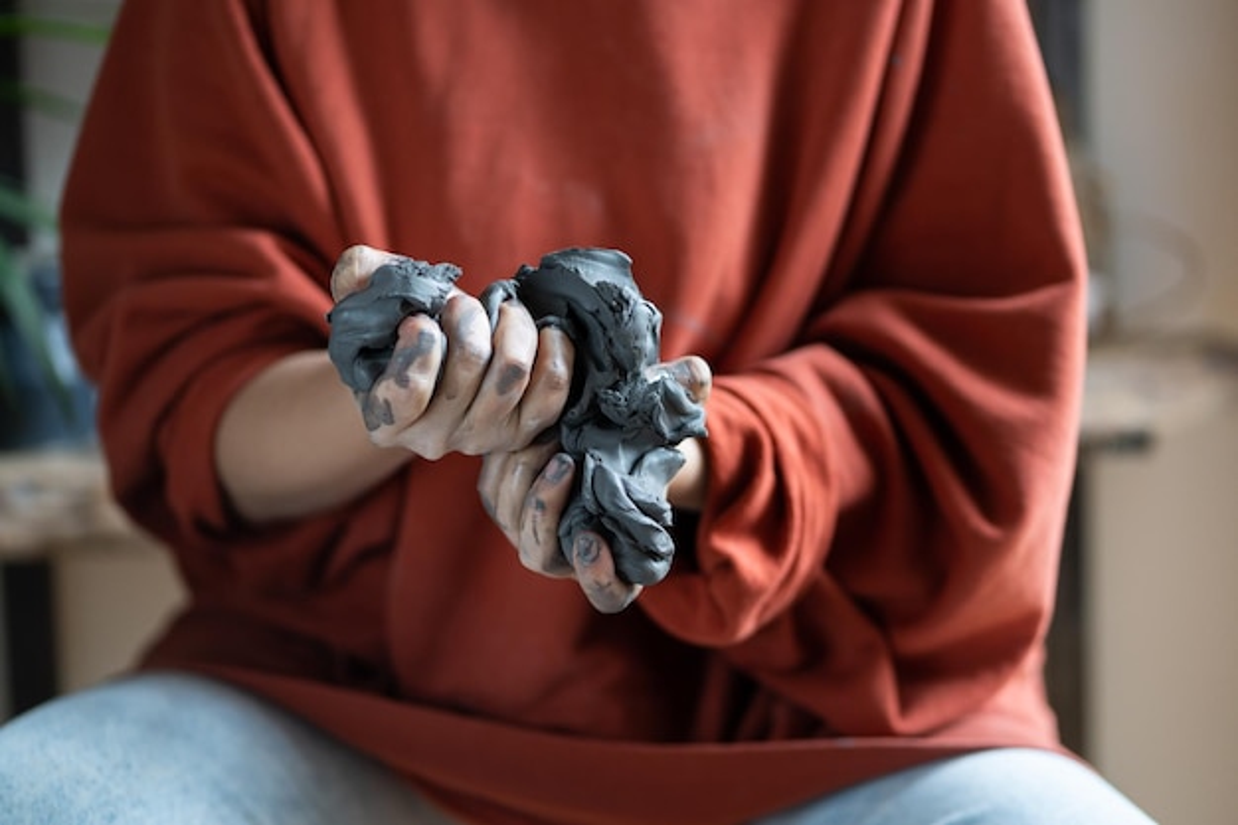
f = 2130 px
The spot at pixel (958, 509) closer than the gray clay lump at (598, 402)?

No

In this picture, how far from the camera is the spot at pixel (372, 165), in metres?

1.063 m

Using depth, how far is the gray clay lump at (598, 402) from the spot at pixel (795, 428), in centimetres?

16.9 cm

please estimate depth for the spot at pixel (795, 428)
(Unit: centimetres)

98.3 cm

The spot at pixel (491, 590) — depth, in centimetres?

106.1 cm

